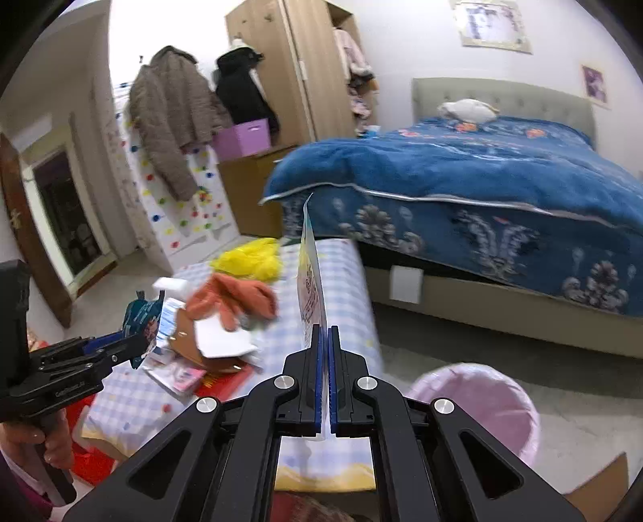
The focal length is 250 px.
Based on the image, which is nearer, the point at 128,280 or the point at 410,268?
the point at 410,268

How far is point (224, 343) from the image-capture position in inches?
11.66

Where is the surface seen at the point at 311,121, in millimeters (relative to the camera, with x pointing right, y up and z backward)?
(-92, 1018, -1448)

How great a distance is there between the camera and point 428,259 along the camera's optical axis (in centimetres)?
56.2

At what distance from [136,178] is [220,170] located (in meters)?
0.633

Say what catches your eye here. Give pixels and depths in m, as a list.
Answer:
- teal wrapper (141, 317): 0.167 m
- blue-covered bed (482, 192): 0.393 m
- pink-lined trash bin (482, 406): 0.370 m
- orange cloth (237, 301): 0.368 m
- yellow bag (253, 257): 0.454 m

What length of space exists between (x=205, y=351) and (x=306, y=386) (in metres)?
0.249

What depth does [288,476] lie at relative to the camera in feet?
0.572

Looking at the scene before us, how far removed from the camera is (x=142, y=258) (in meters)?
2.069

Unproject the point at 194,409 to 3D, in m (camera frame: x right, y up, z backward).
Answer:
(-0.041, -0.043, -0.061)

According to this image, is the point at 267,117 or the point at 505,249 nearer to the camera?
the point at 505,249

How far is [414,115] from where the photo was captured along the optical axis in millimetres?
1987

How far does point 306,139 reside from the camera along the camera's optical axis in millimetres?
1508

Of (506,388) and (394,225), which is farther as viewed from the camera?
(394,225)

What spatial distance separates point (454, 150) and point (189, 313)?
724mm

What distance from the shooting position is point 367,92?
2002 millimetres

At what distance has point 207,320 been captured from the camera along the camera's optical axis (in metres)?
0.332

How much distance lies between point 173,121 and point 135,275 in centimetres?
141.6
